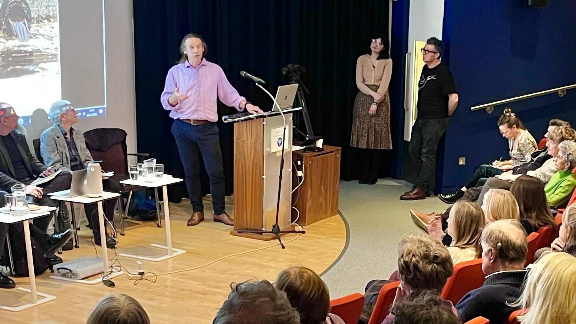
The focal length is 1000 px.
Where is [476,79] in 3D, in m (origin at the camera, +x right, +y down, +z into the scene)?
(2.09, -0.92, 11.06)

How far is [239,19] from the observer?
10.6m

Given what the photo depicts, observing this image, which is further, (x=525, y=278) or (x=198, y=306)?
(x=198, y=306)

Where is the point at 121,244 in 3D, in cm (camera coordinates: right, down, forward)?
(-135, 69, 849)

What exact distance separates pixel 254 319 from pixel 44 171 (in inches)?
235

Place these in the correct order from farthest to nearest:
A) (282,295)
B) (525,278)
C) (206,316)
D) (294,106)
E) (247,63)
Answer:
(247,63), (294,106), (206,316), (525,278), (282,295)

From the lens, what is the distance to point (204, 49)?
9812 millimetres

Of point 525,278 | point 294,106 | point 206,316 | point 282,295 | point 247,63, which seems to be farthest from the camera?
point 247,63

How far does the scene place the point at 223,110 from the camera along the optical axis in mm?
10450

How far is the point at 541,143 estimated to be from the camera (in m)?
9.75

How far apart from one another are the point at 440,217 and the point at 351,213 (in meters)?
3.48

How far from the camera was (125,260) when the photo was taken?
7971mm

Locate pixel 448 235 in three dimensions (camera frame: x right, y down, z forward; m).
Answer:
(1.00, 0.46, 6.21)

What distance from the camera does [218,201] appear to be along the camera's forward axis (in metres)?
9.48

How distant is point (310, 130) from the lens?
9.11m

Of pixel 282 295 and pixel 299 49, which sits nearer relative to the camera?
pixel 282 295

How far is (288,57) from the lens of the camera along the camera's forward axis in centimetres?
1116

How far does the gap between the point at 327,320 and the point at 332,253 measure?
475 cm

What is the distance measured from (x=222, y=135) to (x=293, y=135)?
1.56 metres

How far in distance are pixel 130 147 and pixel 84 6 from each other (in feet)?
4.79

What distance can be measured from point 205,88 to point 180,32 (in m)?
1.04

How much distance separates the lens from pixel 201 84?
9.39m

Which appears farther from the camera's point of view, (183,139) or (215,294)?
(183,139)
